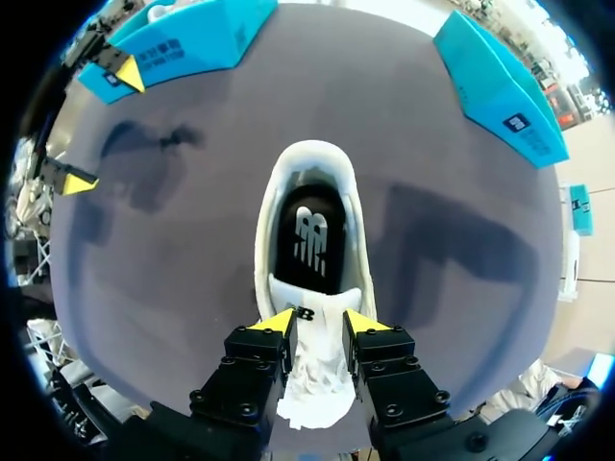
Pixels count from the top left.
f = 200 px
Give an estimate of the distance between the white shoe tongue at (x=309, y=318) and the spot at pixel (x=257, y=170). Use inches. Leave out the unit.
6.8
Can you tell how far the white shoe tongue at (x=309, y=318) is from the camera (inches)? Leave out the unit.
4.4
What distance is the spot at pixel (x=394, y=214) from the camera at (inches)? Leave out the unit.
9.0
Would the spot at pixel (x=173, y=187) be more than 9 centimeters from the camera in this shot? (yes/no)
Yes
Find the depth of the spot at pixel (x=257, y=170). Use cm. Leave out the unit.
21.4
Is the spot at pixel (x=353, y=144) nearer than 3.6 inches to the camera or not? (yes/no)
No
